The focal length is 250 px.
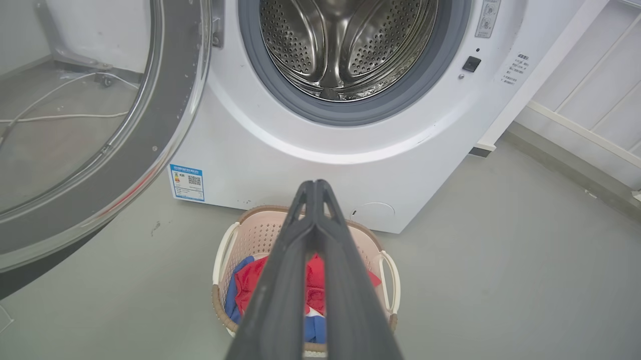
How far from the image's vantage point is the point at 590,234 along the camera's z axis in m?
0.975

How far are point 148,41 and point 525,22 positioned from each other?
19.56 inches

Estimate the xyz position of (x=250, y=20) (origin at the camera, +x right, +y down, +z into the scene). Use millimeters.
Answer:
(-106, -231, 366)

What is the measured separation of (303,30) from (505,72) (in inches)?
20.75

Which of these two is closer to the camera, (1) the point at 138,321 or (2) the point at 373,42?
(1) the point at 138,321

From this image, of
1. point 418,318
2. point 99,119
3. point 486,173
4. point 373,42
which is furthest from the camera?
point 486,173

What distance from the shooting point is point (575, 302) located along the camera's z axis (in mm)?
697

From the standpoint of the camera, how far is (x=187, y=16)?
287 mm

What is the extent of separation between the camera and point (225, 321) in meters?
0.334

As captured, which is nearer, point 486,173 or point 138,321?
point 138,321

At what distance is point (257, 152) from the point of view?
50.4 cm

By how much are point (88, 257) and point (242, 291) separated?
33.6 cm

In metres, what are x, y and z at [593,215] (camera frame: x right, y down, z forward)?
(1.288, 0.200, 1.092)

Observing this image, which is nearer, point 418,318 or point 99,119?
point 99,119

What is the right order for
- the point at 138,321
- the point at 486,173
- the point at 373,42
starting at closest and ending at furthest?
the point at 138,321 → the point at 373,42 → the point at 486,173

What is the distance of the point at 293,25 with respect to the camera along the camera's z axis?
69.0 cm

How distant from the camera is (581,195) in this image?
1216 millimetres

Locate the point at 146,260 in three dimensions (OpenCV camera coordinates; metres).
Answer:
(-0.366, 0.186, 0.509)

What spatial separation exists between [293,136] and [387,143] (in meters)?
0.194

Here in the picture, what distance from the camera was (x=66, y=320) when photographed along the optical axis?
1.311 ft

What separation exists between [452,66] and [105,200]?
51.2 cm

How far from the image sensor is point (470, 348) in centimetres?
53.8

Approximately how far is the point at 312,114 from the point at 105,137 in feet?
1.024
